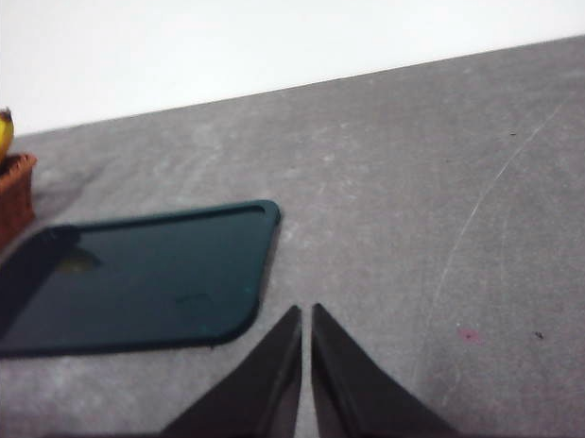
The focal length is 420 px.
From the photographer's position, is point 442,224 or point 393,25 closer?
point 442,224

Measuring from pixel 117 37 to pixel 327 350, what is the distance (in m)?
0.744

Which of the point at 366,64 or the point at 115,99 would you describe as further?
the point at 115,99

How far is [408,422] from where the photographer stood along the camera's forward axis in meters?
0.068

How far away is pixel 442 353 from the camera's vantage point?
238 mm

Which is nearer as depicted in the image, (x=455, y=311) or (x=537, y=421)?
(x=537, y=421)

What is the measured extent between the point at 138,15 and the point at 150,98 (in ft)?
0.434

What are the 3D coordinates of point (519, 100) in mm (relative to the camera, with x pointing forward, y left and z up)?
(483, -260, 136)

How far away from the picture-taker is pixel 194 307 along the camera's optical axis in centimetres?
31.1

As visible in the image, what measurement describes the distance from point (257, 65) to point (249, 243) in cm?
42.8

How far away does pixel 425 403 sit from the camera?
21.7 cm

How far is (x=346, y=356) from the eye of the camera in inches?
3.55

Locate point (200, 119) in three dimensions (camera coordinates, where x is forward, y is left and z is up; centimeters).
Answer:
(67.6, 14.4, 15.7)

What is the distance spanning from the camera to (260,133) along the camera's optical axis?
57.2 centimetres

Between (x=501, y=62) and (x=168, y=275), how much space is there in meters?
0.533

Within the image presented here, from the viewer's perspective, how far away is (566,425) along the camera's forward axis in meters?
0.192

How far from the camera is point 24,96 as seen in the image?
0.777 metres

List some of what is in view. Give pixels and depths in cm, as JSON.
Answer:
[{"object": "dark tray", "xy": [136, 275], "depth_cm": 36.3}]
